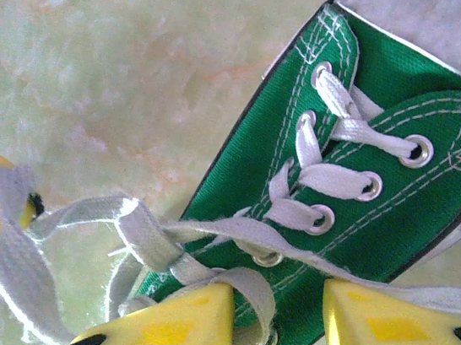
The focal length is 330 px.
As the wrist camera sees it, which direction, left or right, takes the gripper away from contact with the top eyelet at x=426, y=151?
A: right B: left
B
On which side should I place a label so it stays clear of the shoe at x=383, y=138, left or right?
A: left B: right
A
